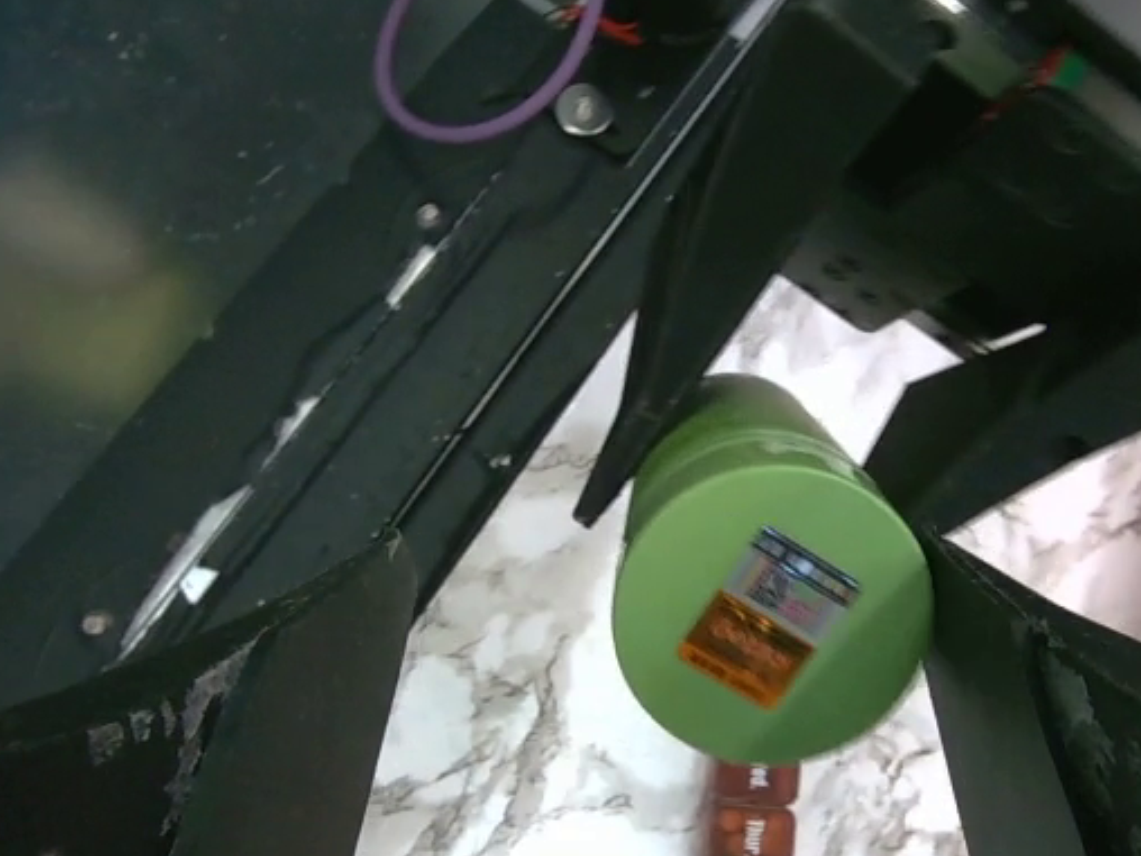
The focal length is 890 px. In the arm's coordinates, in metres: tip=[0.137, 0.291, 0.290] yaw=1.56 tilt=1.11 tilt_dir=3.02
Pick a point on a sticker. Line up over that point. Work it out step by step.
Sticker: at (760, 630)
Going straight down, the gripper lands at: (657, 566)
Gap right in the image ≈ 0.013 m
Gap up in the image ≈ -0.011 m
Image right, in the arm's axes = (cos(yaw), sin(yaw)) = (cos(1.56), sin(1.56)) = (0.011, 1.000)
Image up, in the arm's axes = (-sin(yaw), cos(yaw)) = (-1.000, 0.011)
Move = gap right · image right + gap up · image up = 0.013 · (0.011, 1.000) + (-0.011) · (-1.000, 0.011) = (0.011, 0.013) m
Target = tip + move = (0.137, 0.291) + (0.011, 0.013) = (0.148, 0.304) m
Length of the move = √(0.011² + 0.013²) = 0.017 m
Lined up to begin with (within 0.02 m)? 0.017 < 0.02, so yes
